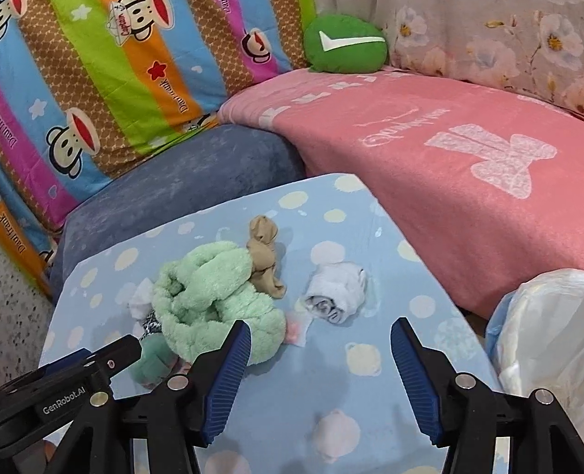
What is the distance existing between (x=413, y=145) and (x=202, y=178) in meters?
0.500

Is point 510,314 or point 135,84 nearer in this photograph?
point 510,314

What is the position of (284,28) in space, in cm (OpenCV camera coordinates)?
(-5.3, -85.4, 94.8)

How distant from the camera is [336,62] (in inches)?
40.05

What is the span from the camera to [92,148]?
742 mm

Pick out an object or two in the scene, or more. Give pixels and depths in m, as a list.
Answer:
- blue dotted table cover (273, 430): 0.220 m
- white rolled sock (338, 291): 0.272 m
- green fluffy cloth (213, 300): 0.265 m
- tan sock (266, 259): 0.338 m

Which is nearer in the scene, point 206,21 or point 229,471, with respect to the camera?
point 229,471

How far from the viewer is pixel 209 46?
0.810 metres

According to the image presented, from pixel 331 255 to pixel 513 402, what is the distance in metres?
0.312

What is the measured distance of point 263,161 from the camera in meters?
0.748

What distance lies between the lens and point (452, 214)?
0.387m

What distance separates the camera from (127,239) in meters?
0.590

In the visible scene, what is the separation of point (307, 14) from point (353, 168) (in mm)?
936

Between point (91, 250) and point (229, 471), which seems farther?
point (91, 250)

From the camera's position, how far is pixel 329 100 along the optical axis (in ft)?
2.454

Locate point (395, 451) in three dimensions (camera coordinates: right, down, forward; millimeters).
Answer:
(83, 180, 180)

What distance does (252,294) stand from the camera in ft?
0.934

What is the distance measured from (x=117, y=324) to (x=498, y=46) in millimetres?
1207
